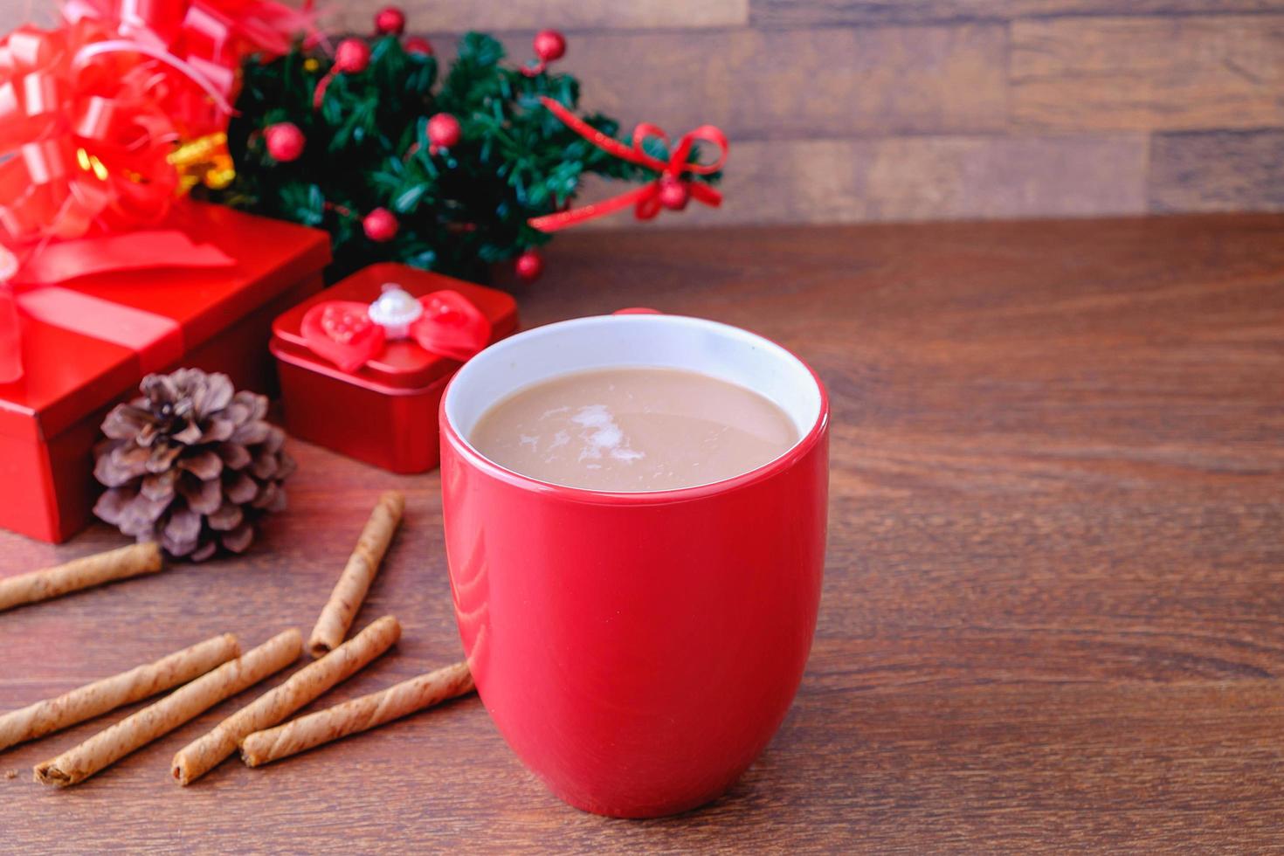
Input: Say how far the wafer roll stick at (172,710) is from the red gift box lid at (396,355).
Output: 5.6 inches
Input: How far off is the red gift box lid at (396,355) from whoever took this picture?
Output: 23.2 inches
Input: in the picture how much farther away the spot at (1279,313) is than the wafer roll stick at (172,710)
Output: 7.9 inches
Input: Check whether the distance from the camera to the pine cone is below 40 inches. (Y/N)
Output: Y
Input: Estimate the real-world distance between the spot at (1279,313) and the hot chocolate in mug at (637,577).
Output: 14.0 inches
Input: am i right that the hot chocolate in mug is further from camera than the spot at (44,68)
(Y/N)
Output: N
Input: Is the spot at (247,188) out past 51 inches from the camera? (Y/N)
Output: N
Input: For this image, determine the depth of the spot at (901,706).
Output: 19.6 inches
